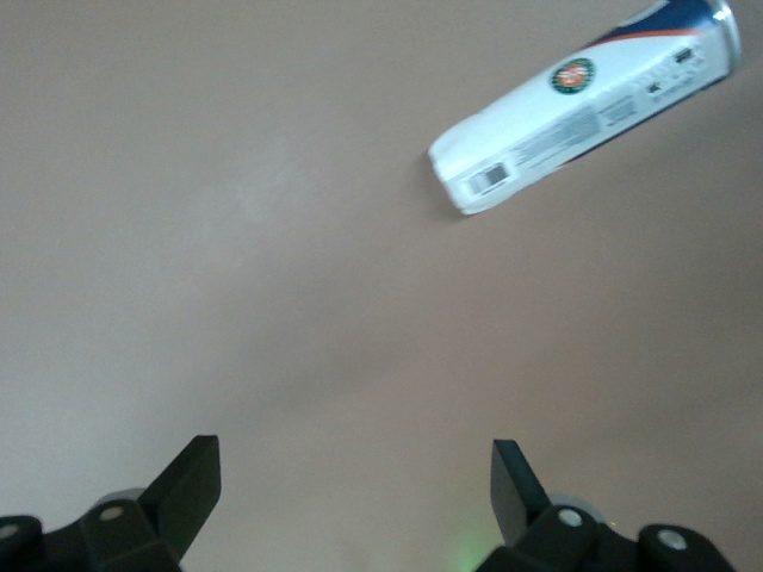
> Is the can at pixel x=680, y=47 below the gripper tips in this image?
No.
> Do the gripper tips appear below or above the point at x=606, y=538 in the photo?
Above.
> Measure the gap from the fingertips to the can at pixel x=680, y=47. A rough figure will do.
34 cm.
